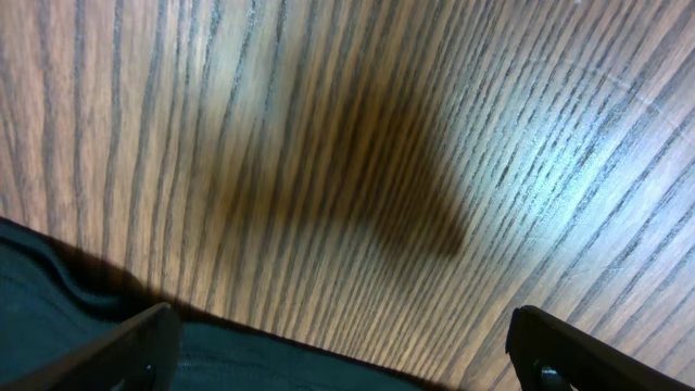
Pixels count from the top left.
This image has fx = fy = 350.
**What distance separates the surface at column 200, row 311 from the camera?**
5.2 inches

**How much distance separates the camera from the surface at column 49, row 340?**
5.7 inches

**I'd like to know the distance between the surface at column 49, row 340 and the surface at column 185, row 206.**
3.8 inches

**Please compute the straight-line distance between the surface at column 200, row 311 and the surface at column 162, row 122.**
2.9 inches

**How far off is the surface at column 92, row 207 from whoever took this picture?**
4.6 inches

**Estimate the distance between the camera and the surface at column 162, row 122.**
4.0 inches

**The surface at column 242, row 155 to the surface at column 92, row 207, how far?**
2.2 inches

